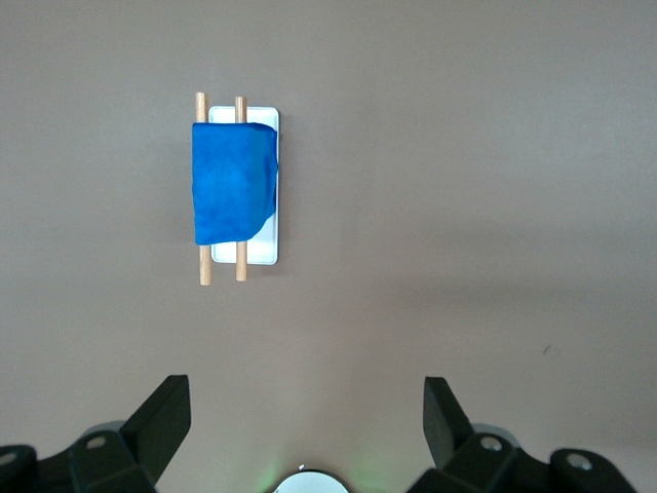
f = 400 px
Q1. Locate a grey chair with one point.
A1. No grey chair in this image.

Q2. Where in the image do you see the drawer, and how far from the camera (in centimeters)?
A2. Not in view.

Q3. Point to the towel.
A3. column 234, row 181

